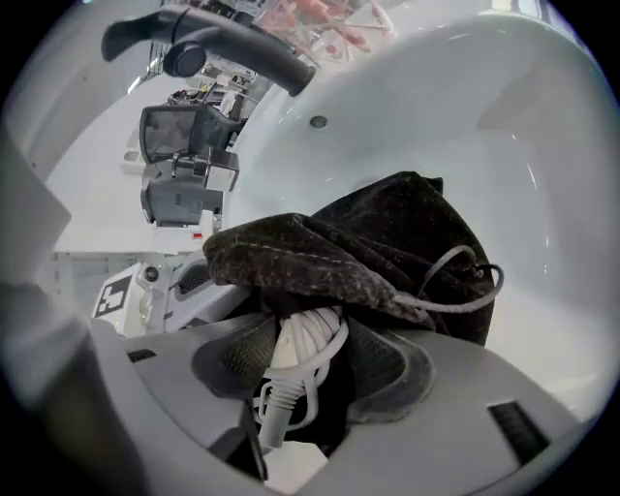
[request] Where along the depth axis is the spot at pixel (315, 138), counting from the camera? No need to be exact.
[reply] About 16 cm
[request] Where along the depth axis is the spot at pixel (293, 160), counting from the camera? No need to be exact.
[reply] About 21 cm
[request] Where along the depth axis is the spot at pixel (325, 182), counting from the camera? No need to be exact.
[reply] About 24 cm
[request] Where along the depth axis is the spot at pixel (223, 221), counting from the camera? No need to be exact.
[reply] About 36 cm
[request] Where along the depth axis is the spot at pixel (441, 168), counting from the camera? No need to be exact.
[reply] About 12 cm
